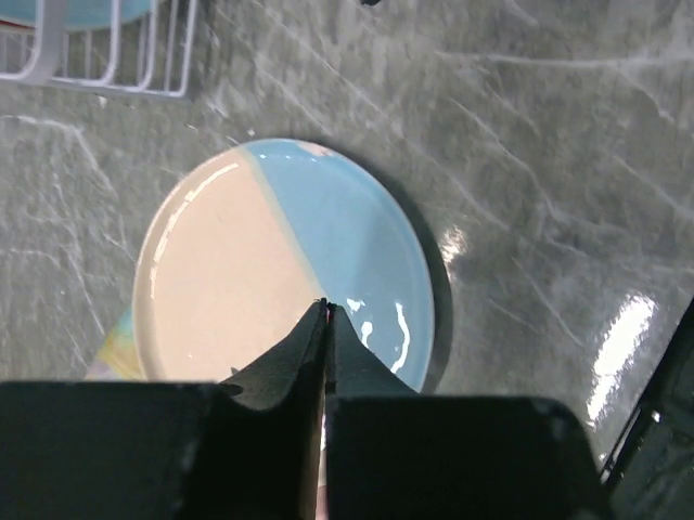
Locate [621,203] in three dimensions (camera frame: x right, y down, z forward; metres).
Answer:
(0.125, -0.027, 0.191)

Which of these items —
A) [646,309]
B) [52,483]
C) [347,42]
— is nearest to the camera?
[52,483]

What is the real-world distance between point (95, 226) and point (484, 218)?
321mm

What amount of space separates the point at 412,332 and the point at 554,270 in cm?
7.7

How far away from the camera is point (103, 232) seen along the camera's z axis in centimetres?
35.9

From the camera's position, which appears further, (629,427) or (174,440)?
(629,427)

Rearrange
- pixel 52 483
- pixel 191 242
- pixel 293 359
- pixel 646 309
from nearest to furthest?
pixel 52 483 < pixel 293 359 < pixel 646 309 < pixel 191 242

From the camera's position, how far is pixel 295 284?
25.3 cm

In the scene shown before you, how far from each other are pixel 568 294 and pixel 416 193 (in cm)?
9.2

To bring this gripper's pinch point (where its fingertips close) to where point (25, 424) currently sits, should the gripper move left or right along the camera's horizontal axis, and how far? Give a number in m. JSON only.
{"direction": "left", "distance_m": 0.019}

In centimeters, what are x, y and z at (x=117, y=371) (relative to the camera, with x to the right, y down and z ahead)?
(-16.0, 7.6, 29.5)

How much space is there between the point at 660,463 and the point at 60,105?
49.3 centimetres

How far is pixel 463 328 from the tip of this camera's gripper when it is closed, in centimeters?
10.7

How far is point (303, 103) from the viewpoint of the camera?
0.854 feet

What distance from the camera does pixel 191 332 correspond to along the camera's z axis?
0.285 m

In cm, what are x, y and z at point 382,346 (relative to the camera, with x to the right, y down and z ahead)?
(2.0, 4.6, 23.4)

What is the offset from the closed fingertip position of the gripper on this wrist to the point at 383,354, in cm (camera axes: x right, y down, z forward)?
(2.7, 3.3, 8.5)

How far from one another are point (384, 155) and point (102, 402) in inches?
8.76

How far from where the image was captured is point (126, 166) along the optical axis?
0.339 metres

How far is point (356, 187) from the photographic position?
0.236 meters

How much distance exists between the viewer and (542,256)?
20.7 cm

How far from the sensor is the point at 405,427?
0.032 meters

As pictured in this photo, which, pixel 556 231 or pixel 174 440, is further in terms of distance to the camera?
pixel 556 231

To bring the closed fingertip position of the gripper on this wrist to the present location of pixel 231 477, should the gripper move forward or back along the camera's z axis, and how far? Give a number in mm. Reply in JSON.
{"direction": "back", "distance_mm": 98}

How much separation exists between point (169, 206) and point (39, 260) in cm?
21.7

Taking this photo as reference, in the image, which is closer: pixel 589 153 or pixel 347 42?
pixel 589 153

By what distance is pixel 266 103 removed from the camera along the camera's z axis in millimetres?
273
